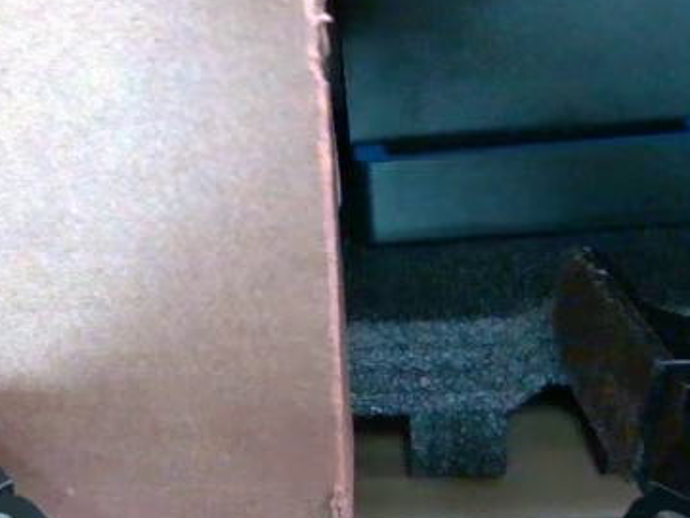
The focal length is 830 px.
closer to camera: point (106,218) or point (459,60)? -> point (106,218)
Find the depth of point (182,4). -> 9.7 cm
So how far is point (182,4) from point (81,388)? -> 5.4 cm
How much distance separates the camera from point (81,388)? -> 11.2 cm
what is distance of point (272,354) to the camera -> 11.3 cm
